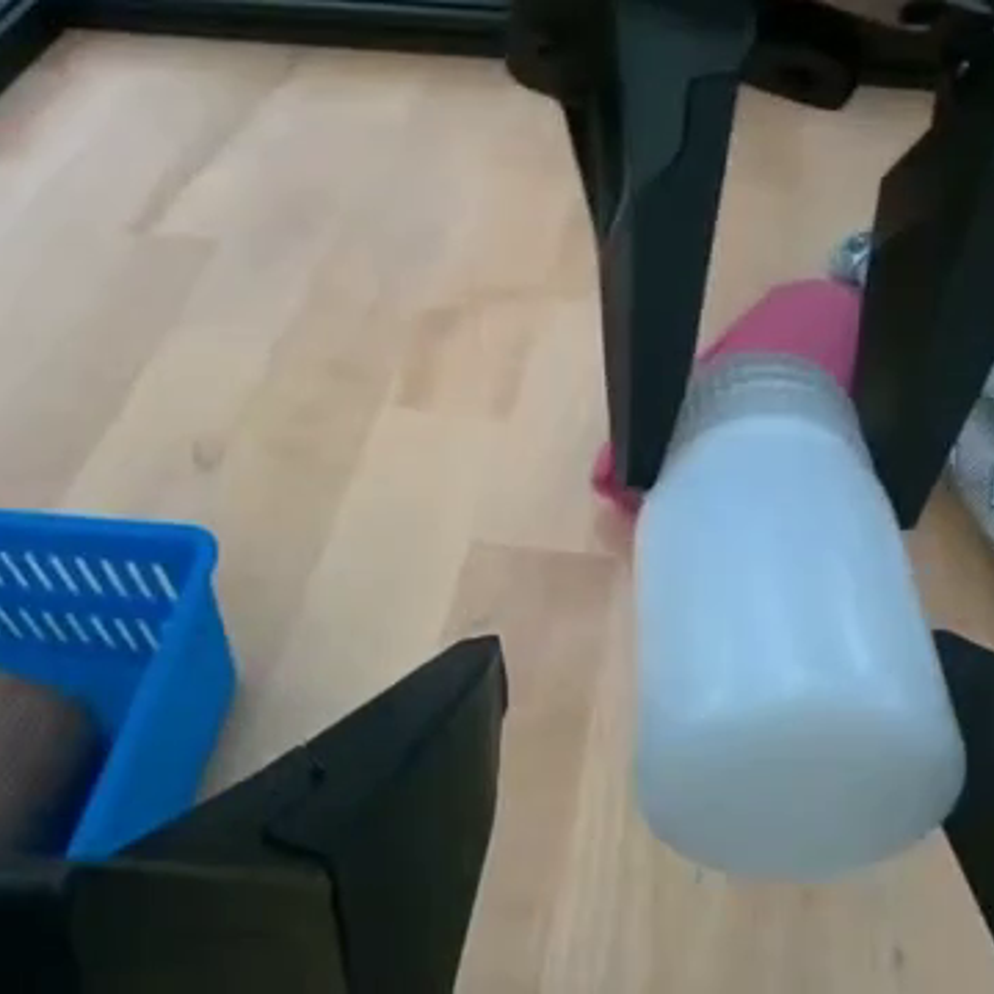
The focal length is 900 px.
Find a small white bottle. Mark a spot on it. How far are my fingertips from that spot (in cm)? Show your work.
Where the fingertips would meet: at (706, 663), depth ≈ 11.0 cm
Small white bottle: at (802, 755), depth ≈ 8.1 cm
Ahead = object depth - fingertip depth = 8.1 - 11.0 = -2.9 cm
Right of the fingertips ≈ 0.6 cm
Down from the fingertips ≈ 0.4 cm
Distance = √(ahead² + right² + down²) = √((-2.9)² + 0.6² + 0.4²) = 3.0 cm
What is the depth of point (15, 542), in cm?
22.4
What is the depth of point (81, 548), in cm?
22.1
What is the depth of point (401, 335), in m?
0.333
